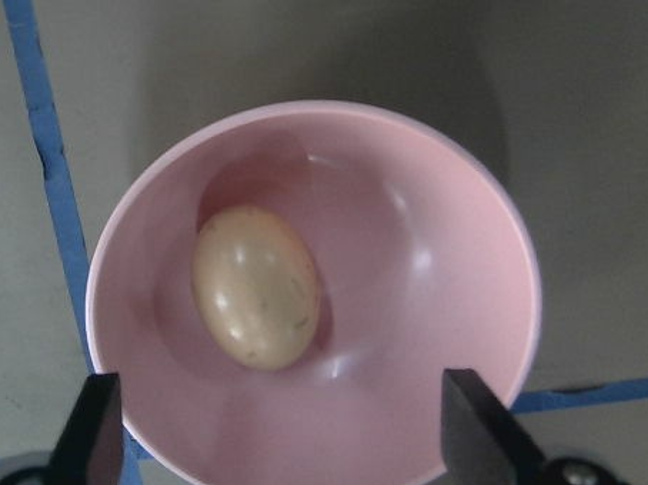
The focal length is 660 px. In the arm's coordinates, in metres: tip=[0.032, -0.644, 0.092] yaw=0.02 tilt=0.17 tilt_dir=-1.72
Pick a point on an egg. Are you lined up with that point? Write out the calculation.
Egg: pixel (256, 284)
Going straight down, the gripper lands at: (270, 295)
Offset right in the picture ≈ -0.005 m
Offset up in the picture ≈ 0.003 m
Picture right, in the arm's axes = (cos(yaw), sin(yaw)) = (cos(0.02), sin(0.02)) = (1.000, 0.020)
Picture up, in the arm's axes = (-sin(yaw), cos(yaw)) = (-0.020, 1.000)
Move = offset right × picture right + offset up × picture up = -0.005 × (1.000, 0.020) + 0.003 × (-0.020, 1.000) = (-0.005, 0.003) m
Goal = tip + move = (0.032, -0.644) + (-0.005, 0.003) = (0.027, -0.641) m
Distance to move = √((-0.005)² + 0.003²) = 0.006 m
Lined up (within 0.02 m)? 0.006 < 0.02, so yes
